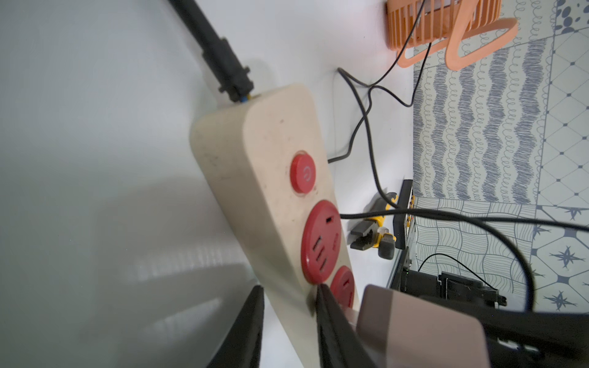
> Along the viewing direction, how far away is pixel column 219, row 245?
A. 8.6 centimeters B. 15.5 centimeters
A.
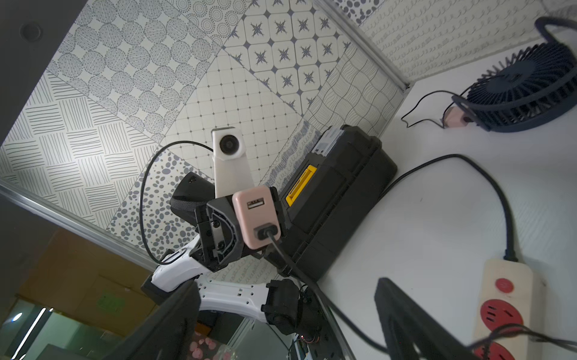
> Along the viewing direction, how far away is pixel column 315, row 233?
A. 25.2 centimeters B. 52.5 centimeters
B.
